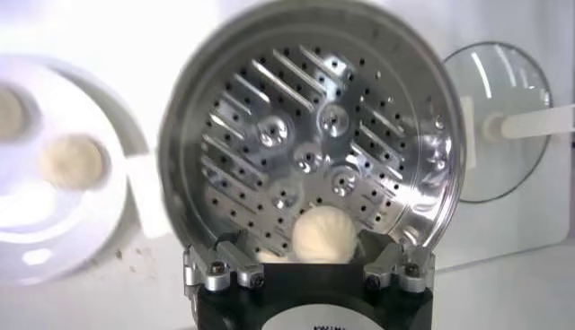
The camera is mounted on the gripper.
- camera range to pixel column 61, row 82: 399 millimeters
- pixel column 466, row 135 depth value: 297 millimeters
- distance from camera to pixel column 99, row 167: 434 millimeters
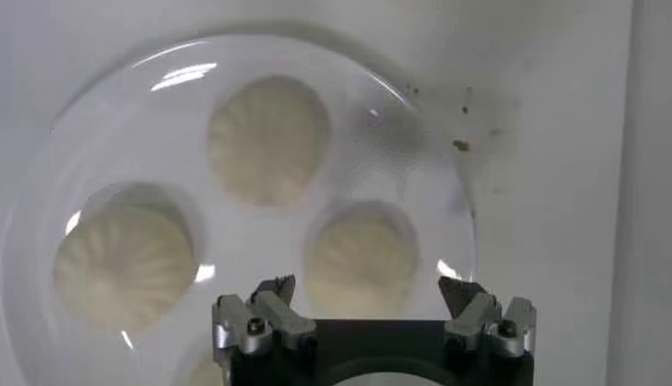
- camera range to pixel column 92, row 100: 249 millimeters
- pixel column 247, row 81 depth value: 271 millimeters
- distance from camera to pixel column 78, row 383: 267 millimeters
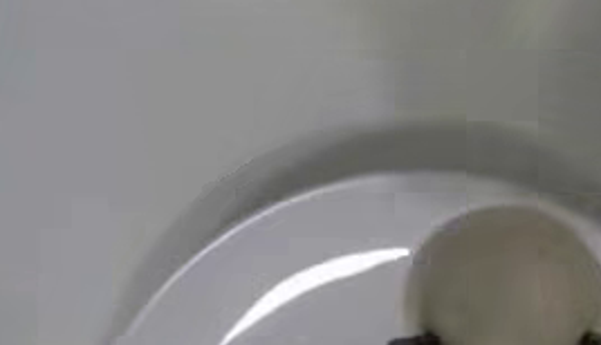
- camera range to pixel column 158, row 104: 379 millimeters
- pixel column 324, row 54 depth value: 366 millimeters
- distance from camera to pixel column 317, row 180: 367 millimeters
